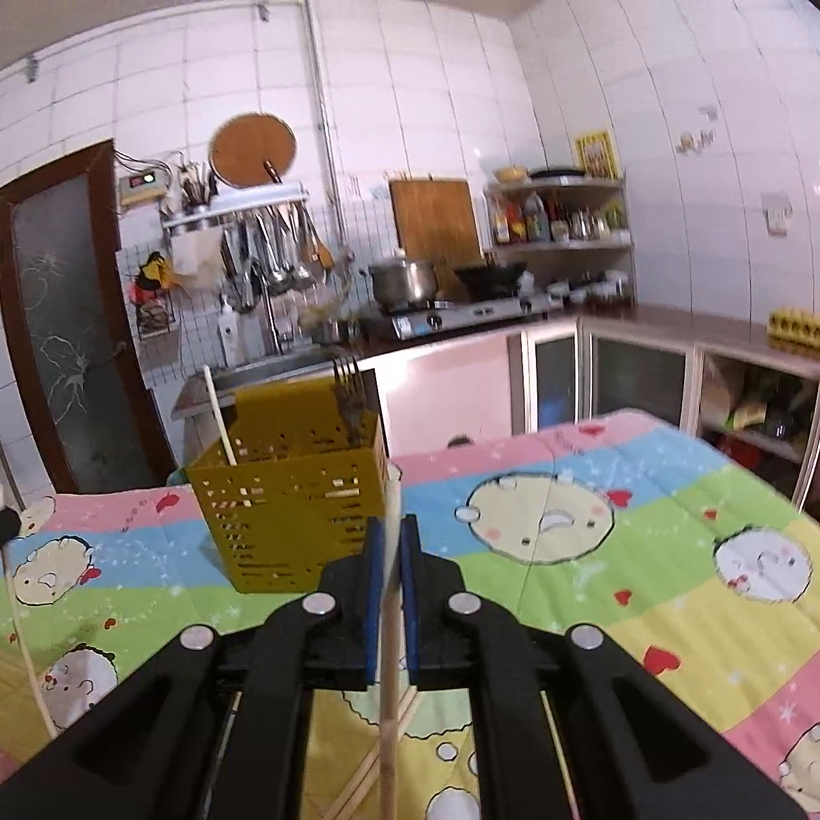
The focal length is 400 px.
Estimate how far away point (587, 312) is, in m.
1.548
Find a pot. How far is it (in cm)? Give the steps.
Location: (403, 283)
Edges: (373, 289), (435, 276)
Size in pixels = √((435 − 373)² + (289 − 276)²) = 63 px
Real size ≈ 23.4 cm
Depth = focal length × real size / size in pixels = 400 × 23.4 / 63 = 148.6 cm
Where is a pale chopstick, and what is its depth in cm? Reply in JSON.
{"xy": [224, 437], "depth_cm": 34.3}
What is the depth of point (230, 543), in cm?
30.7
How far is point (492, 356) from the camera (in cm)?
143.3
